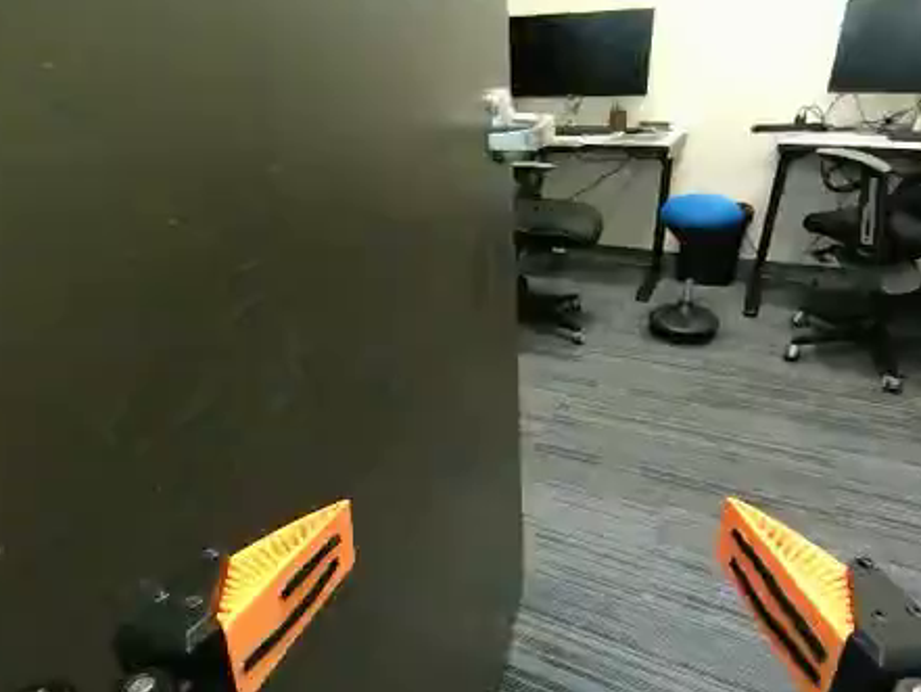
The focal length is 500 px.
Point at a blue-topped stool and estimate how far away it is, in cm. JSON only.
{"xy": [709, 222], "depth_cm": 193.4}
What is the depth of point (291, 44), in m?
0.239
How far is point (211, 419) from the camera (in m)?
0.214
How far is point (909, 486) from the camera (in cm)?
145.9
